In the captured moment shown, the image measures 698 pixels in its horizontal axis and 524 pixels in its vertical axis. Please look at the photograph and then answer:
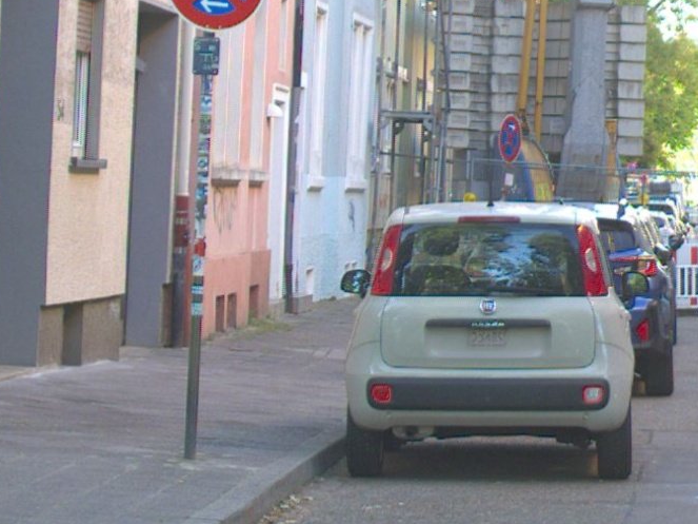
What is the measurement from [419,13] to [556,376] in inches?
1309

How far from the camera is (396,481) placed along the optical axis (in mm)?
20251

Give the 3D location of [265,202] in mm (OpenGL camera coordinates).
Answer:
(-800, 569, -34999)

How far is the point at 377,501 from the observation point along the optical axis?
18.9 meters

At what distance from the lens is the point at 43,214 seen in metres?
26.0

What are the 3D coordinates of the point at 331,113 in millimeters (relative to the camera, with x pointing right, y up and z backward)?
(-203, 1685, -41216)

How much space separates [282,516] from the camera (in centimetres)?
1723

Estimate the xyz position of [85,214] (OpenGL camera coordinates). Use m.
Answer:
(-1.89, 0.34, -26.10)

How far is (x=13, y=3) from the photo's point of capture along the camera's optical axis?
23.0 meters

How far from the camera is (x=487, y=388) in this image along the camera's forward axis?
19.8 meters

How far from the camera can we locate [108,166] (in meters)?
26.9

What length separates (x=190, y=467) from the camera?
1871 centimetres

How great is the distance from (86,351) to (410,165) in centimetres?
2192

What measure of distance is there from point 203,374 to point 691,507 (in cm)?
881

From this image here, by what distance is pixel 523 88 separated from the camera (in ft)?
178
